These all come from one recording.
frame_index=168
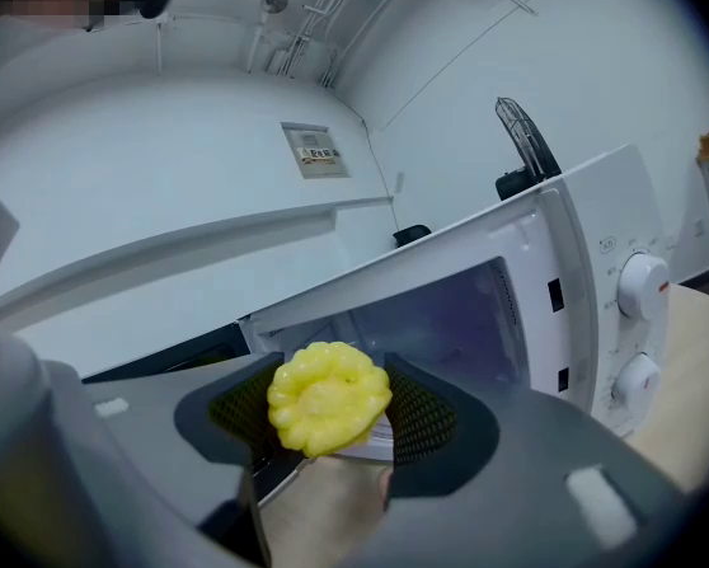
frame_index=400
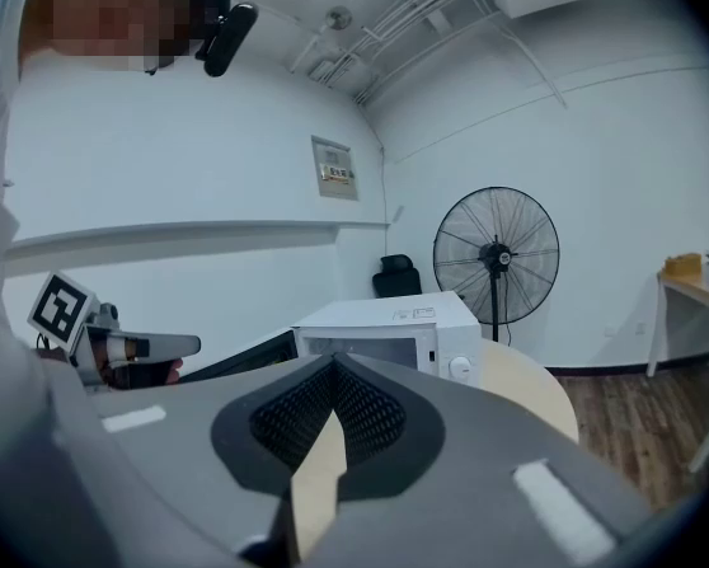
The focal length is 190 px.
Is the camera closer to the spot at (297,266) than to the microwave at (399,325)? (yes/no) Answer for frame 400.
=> No
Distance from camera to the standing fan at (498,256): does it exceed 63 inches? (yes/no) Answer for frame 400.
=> No
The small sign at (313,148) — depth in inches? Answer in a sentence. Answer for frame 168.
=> The small sign at (313,148) appears at a camera distance of 48.3 inches.
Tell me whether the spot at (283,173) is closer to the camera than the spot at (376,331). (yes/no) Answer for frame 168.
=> No
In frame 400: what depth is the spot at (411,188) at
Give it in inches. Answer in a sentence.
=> The distance between the lens and the spot at (411,188) is 66.9 inches.
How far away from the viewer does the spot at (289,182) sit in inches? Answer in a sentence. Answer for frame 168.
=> By my estimate, the spot at (289,182) is 40.4 inches from the camera.
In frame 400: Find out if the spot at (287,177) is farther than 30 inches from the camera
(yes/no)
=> Yes
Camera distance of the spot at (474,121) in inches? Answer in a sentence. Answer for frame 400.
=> Along the camera's viewing axis, the spot at (474,121) is 45.1 inches out.
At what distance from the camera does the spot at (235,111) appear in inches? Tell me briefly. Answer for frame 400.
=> The depth at the spot at (235,111) is 32.6 inches.
